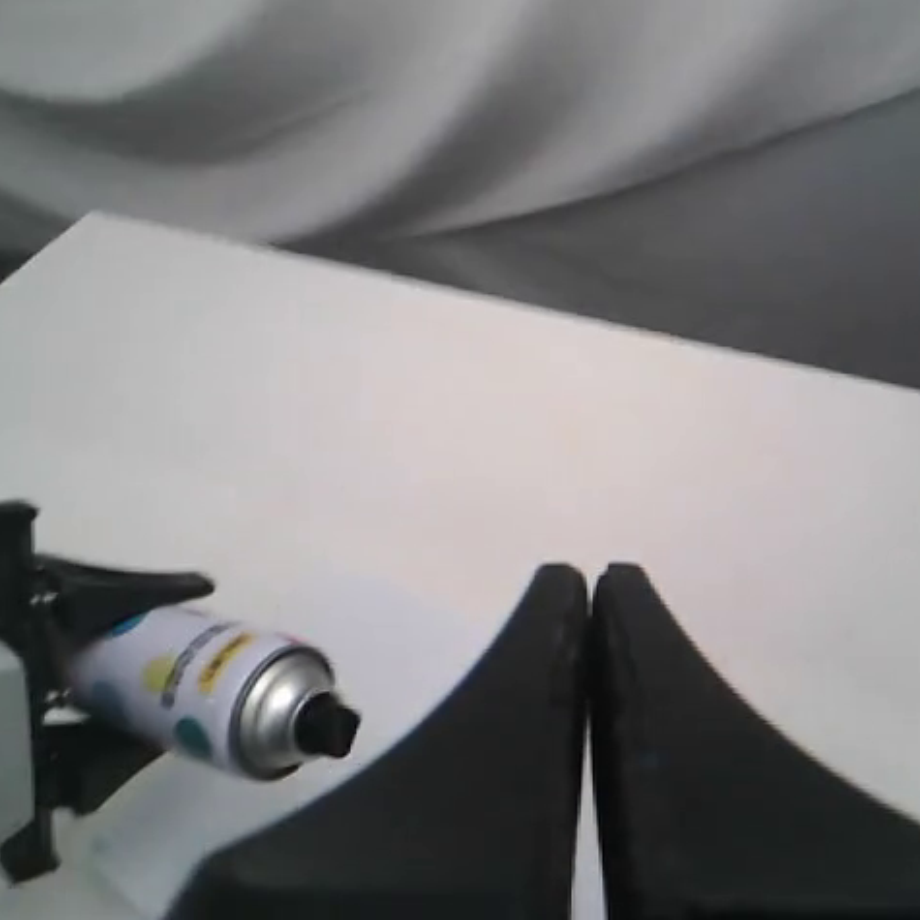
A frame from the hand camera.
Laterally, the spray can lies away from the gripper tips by 5.7 in to the left.
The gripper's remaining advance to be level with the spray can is 8.8 in.
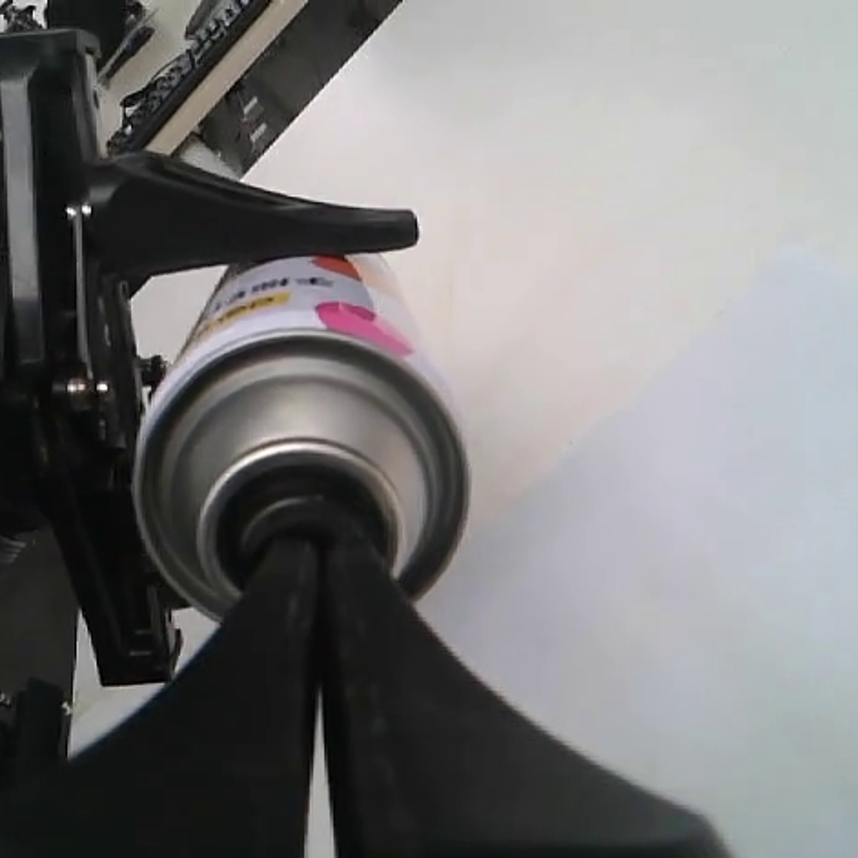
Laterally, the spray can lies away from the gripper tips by 0.1 in to the left.
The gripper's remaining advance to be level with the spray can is 0.9 in.
